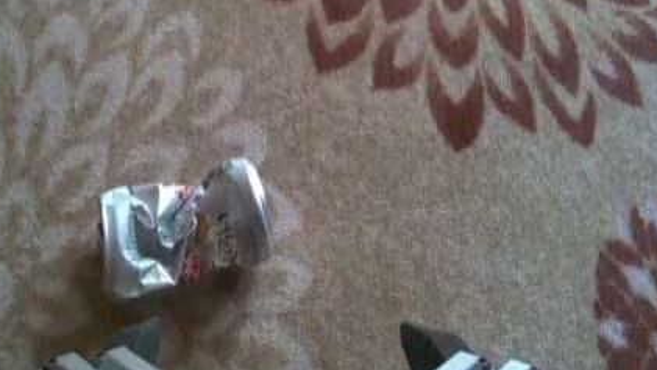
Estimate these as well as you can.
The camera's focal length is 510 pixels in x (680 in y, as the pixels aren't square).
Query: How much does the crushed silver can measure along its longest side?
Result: Estimated 10.5 cm.
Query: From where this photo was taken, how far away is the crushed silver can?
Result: Somewhere near 33.3 cm.
